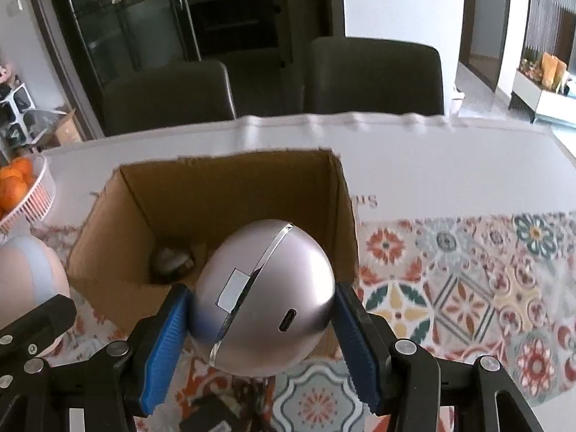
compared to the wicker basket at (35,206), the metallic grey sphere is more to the right in this shot.
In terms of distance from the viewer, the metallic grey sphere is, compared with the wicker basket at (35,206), closer.
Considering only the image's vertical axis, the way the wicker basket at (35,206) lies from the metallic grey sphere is up.
